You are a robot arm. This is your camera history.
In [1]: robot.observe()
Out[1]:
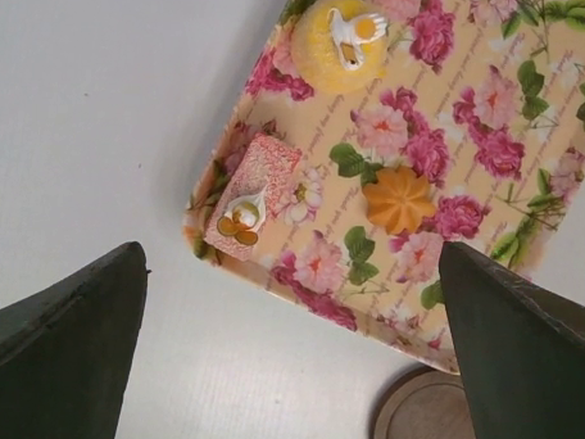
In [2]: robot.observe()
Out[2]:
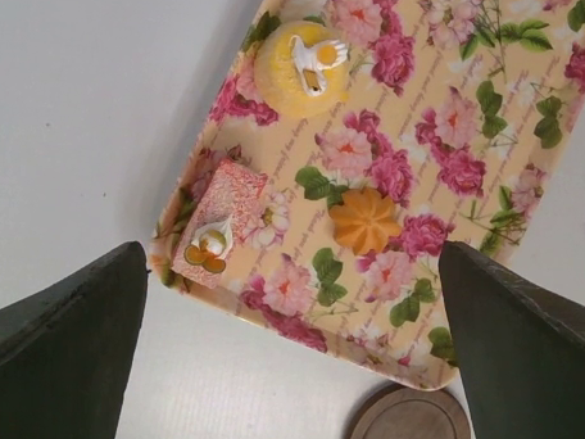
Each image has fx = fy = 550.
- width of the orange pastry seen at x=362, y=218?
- That'd be about 1.5 in.
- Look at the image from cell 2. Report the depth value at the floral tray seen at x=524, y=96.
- The floral tray seen at x=524, y=96 sits about 14.3 in away.
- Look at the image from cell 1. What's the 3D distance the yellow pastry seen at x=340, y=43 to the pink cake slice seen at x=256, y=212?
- It comes to 3.9 in.
